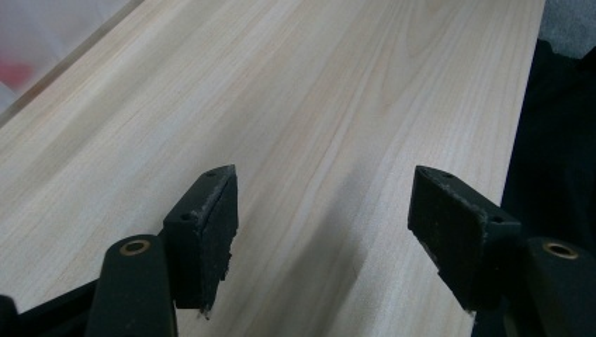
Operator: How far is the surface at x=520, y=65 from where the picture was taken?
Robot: Looks like 0.183 metres.
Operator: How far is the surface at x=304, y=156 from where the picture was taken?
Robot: I'd estimate 0.137 metres.
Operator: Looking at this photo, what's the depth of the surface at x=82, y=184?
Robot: Maybe 0.117 metres.
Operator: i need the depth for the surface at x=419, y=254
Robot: I'd estimate 0.129 metres.
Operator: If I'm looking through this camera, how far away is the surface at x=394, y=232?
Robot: It's about 0.131 metres away.
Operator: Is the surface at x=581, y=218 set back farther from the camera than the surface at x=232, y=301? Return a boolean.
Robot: true
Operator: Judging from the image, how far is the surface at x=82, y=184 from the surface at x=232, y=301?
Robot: That's roughly 0.073 metres.
